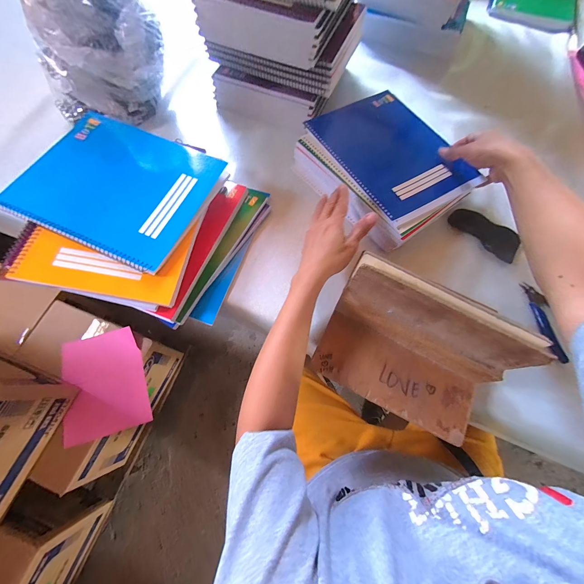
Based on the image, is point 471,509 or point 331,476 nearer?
point 471,509

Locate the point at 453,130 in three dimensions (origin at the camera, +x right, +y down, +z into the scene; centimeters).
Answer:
(31.9, -32.0, 53.1)

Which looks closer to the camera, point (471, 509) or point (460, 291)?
point (471, 509)

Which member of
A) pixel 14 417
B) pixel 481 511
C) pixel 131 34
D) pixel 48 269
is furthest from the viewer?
pixel 14 417

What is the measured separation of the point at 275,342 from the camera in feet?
1.036

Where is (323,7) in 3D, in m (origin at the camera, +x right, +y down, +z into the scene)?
(0.045, -0.411, 0.389)

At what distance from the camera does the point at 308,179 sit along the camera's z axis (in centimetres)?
49.2

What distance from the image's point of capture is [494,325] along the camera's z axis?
27.1 centimetres

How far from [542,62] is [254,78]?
685 millimetres

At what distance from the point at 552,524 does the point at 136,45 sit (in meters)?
0.715

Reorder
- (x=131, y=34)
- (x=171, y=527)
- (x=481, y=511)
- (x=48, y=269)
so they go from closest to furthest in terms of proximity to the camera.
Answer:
1. (x=481, y=511)
2. (x=48, y=269)
3. (x=131, y=34)
4. (x=171, y=527)

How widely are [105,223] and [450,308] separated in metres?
0.443

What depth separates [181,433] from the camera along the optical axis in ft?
3.436

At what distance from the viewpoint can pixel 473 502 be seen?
0.237 m

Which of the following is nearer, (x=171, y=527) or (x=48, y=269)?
(x=48, y=269)

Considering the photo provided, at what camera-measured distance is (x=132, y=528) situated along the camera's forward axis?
0.930 metres

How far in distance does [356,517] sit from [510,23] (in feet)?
3.656

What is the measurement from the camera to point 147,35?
0.416 meters

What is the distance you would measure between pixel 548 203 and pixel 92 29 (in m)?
0.631

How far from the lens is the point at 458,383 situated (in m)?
0.356

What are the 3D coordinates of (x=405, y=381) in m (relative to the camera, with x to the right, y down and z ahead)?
(0.149, 0.117, 0.351)

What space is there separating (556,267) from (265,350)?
1.064 ft

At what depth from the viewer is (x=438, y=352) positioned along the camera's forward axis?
0.331m
